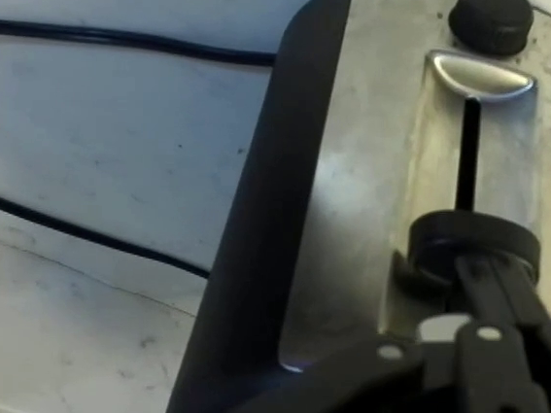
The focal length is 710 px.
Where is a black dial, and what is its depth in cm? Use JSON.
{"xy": [491, 17], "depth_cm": 23.4}
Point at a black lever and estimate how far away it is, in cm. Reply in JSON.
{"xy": [474, 242], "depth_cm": 17.6}
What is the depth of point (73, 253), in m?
0.482
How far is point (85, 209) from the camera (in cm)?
44.0
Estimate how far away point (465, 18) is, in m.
0.237
